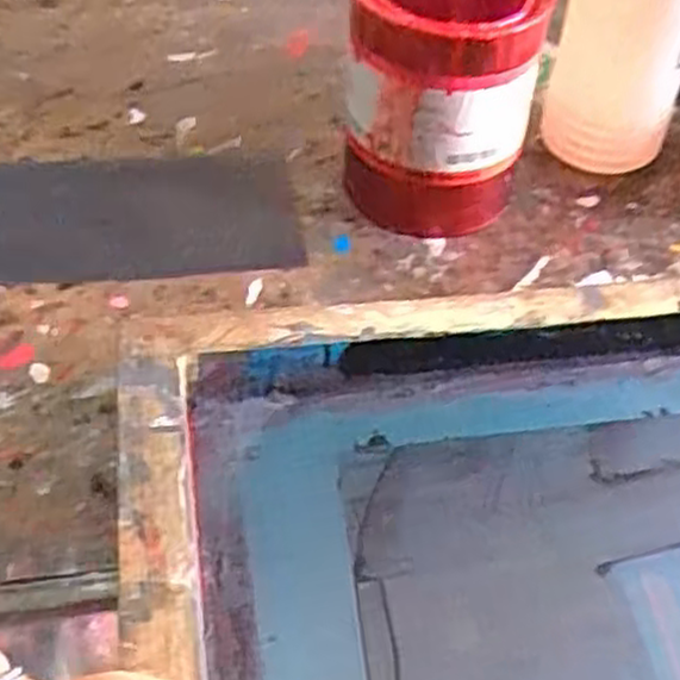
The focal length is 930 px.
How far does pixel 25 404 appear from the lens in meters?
0.480

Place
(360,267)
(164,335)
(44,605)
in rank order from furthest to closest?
(360,267)
(164,335)
(44,605)

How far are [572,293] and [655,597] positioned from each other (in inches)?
6.49

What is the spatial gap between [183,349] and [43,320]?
10.7cm

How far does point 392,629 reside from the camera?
1.313 feet

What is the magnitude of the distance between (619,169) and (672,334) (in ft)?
0.560

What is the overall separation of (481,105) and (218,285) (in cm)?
17.9

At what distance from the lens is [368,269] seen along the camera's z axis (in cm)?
55.6

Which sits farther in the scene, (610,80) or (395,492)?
(610,80)

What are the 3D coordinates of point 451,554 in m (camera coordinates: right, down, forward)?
(0.052, 0.100, 0.426)

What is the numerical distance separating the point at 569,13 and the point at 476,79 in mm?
158

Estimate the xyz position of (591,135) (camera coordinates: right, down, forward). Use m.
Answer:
(0.169, -0.137, 0.618)

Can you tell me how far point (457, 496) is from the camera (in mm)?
445

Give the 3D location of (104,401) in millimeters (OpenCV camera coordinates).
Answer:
(-120, 32, 479)

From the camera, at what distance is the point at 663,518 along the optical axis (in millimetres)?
439

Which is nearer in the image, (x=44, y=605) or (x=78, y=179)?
(x=44, y=605)

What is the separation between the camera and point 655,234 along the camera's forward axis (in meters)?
0.587

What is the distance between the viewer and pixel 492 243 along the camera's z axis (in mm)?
569

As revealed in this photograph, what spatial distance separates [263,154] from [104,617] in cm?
33.3

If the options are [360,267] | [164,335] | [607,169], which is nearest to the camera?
[164,335]

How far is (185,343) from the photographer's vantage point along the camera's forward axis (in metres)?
0.453

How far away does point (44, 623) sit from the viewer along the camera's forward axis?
41.4 cm
